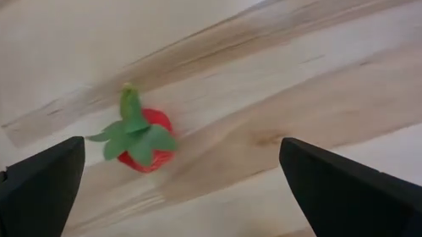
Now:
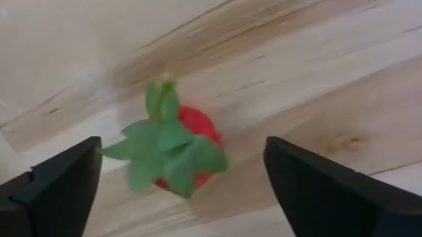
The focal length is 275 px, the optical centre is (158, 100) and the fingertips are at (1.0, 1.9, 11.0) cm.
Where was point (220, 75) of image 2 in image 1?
[182, 88]
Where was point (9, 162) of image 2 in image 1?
[9, 155]
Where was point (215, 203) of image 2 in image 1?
[179, 188]
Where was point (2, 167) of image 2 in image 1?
[2, 160]
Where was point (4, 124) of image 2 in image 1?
[8, 123]
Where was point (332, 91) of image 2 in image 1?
[264, 100]
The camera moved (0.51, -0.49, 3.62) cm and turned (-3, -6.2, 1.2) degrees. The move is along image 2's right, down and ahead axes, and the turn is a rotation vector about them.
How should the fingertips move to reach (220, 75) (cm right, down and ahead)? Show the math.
In image 1: (182, 88)
Lens distortion: small
With the camera's turn undone = (182, 88) rotated by (3, 6.2, -1.2) degrees = (212, 72)
Disparity in x = 212 - 220 = -8 px, too small to triangulate
Depth by eye ~ 10.4 cm
Right of the camera = (x - centre x) * depth / focal length = (220 - 158) * 10.4 / 275 = 2.3 cm
Down from the camera = (y - centre y) * depth / focal length = (75 - 100) * 10.4 / 275 = -0.9 cm
Offset = (right, down, depth) - fingertips = (2.3, -0.9, 10.4) - (1.0, 1.9, 11.0) = (1.3, -2.8, -0.6) cm
Would closing now pinch that exact spot? no
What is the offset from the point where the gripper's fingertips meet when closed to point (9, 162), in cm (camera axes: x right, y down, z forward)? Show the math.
In image 1: (9, 155)
Lens distortion: small
With the camera's turn undone = (9, 155) rotated by (3, 6.2, -1.2) degrees = (48, 140)
Disparity in x = 48 - 9 = 39 px
Pixels from centre = 48 - 158 = -110 px
Depth = (focal length * move right - pixels from centre * move ahead) / disparity = (275 * 0.51 - (-110) * 3.62) / 39 = (140.25 - (-398.2)) / 39 = 538.45 / 39 = 13.8 cm
Right of the camera = (x - centre x) * depth / focal length = (9 - 158) * 13.8 / 275 = -7.5 cm
Down from the camera = (y - centre y) * depth / focal length = (162 - 100) * 13.8 / 275 = 3.1 cm
Offset = (right, down, depth) - fingertips = (-7.5, 3.1, 13.8) - (1.0, 1.9, 11.0) = (-8.5, 1.2, 2.8) cm
Would closing now pinch that exact spot? no
